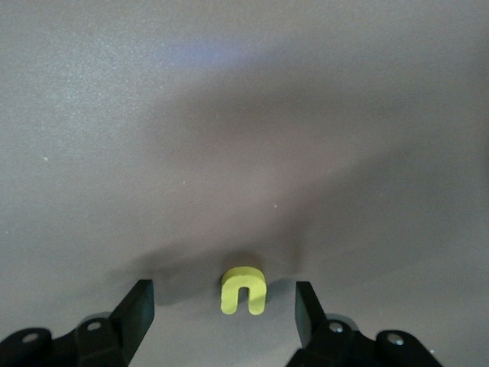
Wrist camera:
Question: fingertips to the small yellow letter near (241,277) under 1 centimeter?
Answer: No.

